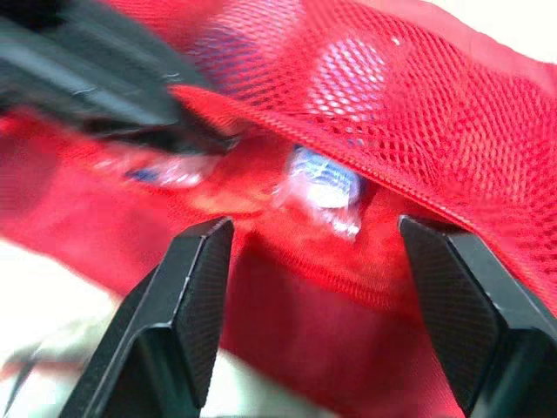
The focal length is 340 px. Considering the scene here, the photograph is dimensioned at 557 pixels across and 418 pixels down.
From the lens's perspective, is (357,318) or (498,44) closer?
(357,318)

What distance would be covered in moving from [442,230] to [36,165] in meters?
0.132

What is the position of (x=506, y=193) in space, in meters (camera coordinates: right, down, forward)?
(0.075, -0.005, 0.113)

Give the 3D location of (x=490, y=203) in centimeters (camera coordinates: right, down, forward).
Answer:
(6.7, -0.2, 10.9)

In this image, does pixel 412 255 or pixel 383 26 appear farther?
pixel 383 26

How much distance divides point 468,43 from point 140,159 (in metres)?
0.139

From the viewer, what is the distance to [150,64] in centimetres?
8.7

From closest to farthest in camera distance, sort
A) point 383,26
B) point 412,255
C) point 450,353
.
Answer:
1. point 450,353
2. point 412,255
3. point 383,26

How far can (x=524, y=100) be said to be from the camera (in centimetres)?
13.3

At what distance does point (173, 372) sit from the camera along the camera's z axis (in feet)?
0.205

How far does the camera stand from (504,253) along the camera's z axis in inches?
3.61

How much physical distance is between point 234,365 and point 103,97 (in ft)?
0.272

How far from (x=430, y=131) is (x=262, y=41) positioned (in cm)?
6.6

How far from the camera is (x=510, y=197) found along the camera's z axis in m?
0.112

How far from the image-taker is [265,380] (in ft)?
0.339

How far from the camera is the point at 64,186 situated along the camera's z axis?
120 mm

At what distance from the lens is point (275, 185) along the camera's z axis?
11.6 cm

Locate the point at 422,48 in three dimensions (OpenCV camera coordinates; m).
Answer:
(0.055, -0.062, 0.132)

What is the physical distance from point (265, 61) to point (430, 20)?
8.2 centimetres

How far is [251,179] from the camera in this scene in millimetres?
118

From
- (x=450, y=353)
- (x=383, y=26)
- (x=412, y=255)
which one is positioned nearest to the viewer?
(x=450, y=353)

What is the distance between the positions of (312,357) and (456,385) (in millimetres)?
46
